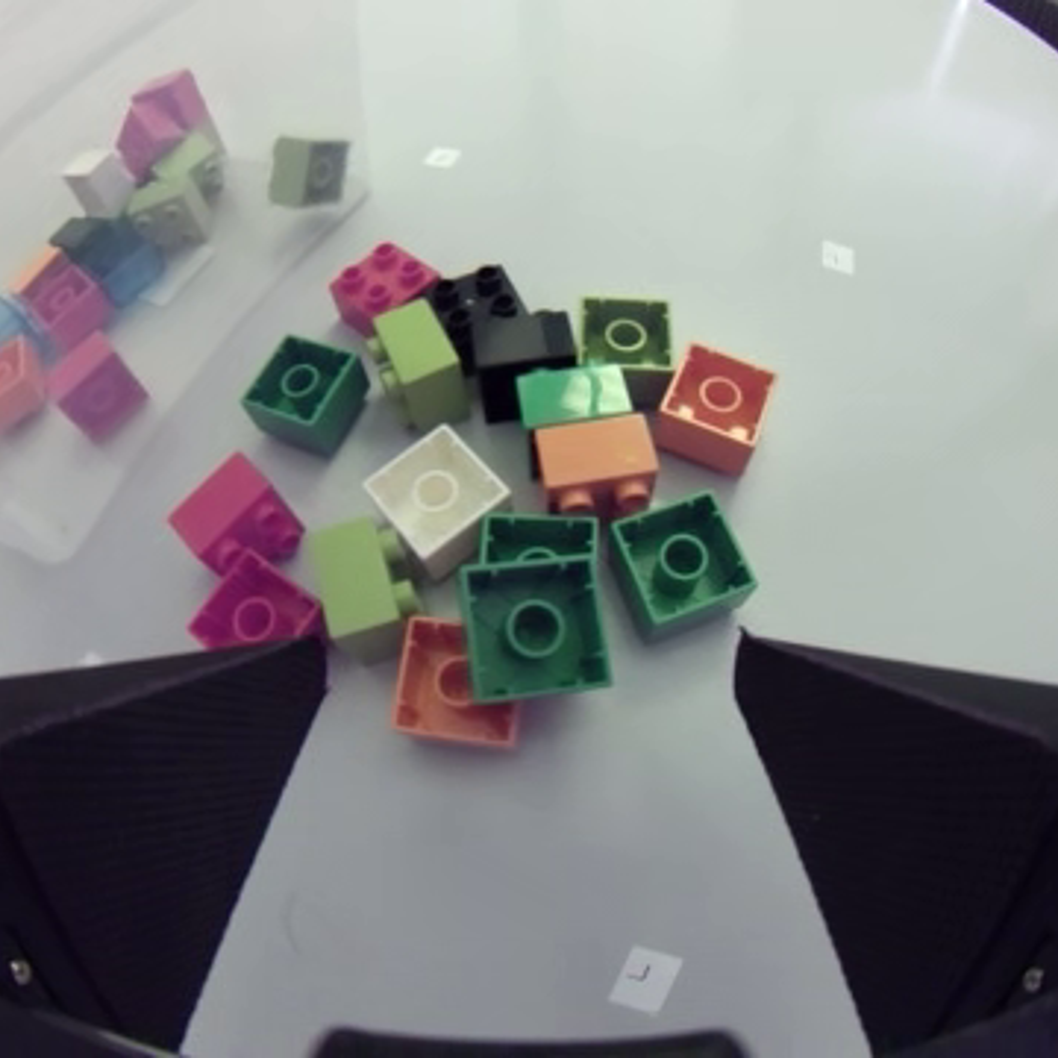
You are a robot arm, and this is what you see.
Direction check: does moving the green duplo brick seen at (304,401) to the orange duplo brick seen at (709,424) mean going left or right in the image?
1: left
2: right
2
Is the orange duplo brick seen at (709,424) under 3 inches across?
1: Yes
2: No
1
